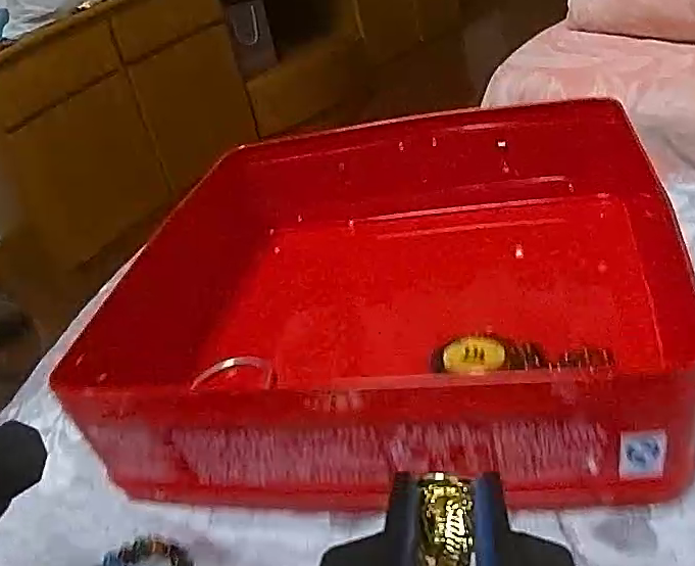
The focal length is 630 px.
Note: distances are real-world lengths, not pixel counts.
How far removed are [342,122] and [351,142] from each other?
166.5cm

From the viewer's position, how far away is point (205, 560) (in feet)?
0.74

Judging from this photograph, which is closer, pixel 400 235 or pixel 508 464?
pixel 508 464

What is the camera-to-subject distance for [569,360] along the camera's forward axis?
0.25 meters

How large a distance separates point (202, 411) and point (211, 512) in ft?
0.21

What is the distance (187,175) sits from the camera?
176.8cm

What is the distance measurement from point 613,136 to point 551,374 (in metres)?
0.22

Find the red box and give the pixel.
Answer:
(403, 457)

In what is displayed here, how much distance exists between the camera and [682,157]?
2.058 feet

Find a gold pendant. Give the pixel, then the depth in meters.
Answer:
[444,538], 0.113 meters

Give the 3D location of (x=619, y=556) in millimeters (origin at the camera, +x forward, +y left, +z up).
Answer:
(179, -88, -90)

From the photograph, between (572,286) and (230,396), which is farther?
(572,286)

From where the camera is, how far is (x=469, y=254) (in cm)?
35.1

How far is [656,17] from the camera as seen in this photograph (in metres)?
0.74

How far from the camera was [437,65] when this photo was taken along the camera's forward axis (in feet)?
7.63

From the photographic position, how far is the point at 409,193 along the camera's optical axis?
1.282 ft

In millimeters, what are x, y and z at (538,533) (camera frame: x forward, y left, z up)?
(197, -65, -86)

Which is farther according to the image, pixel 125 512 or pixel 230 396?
pixel 125 512

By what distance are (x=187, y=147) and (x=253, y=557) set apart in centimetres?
166.0
